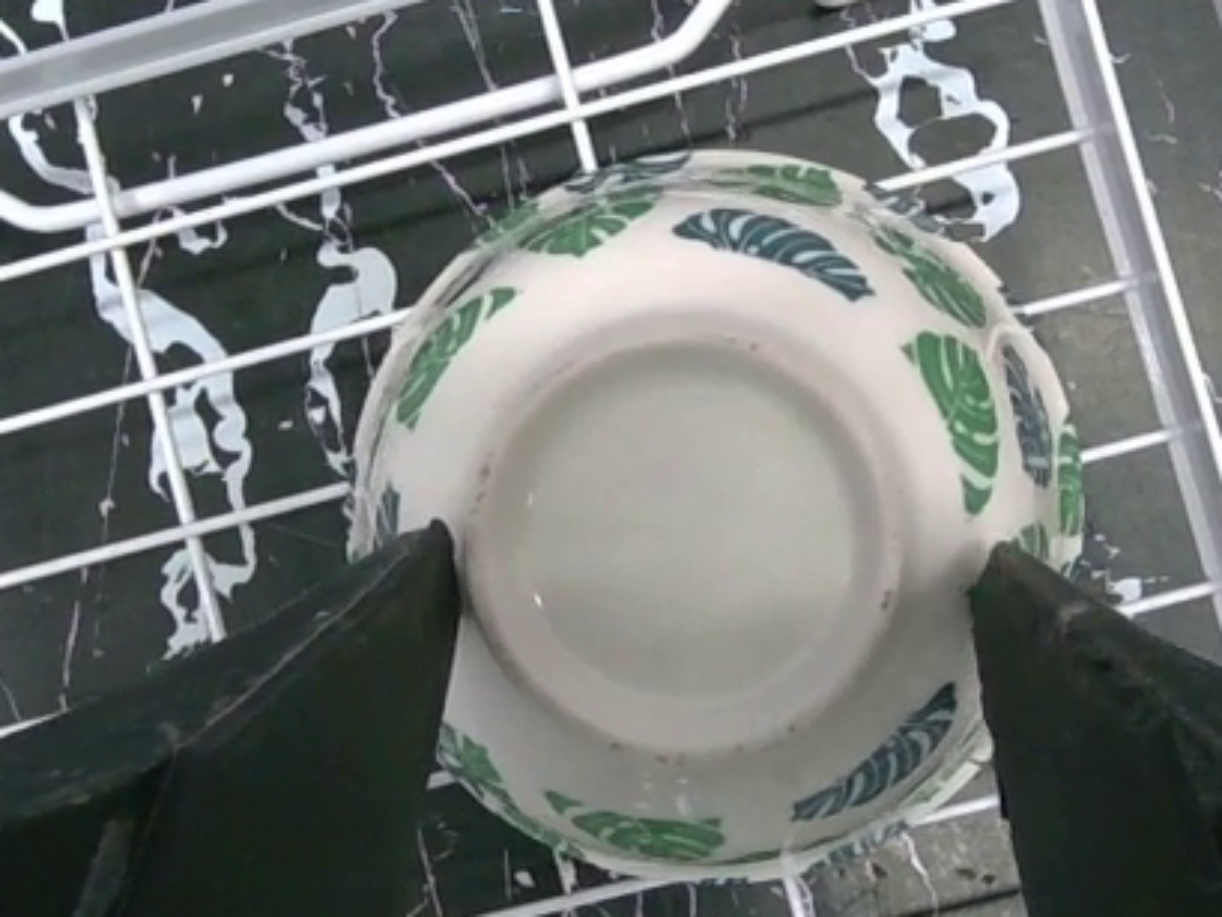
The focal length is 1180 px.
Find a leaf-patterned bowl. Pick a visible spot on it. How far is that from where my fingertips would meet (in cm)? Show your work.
Where the fingertips would meet: pixel (711, 566), depth ~ 14.9 cm
Leaf-patterned bowl: pixel (724, 422), depth ~ 12.8 cm
Ahead = object depth - fingertip depth = 12.8 - 14.9 = -2.1 cm
Right of the fingertips ~ 0.2 cm
Down from the fingertips ~ -1.8 cm
Distance = sqrt(ahead**2 + right**2 + down**2) = sqrt((-2.1)**2 + 0.2**2 + (-1.8)**2) = 2.8 cm
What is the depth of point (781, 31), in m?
0.242
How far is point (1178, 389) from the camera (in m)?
0.188
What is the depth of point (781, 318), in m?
0.129
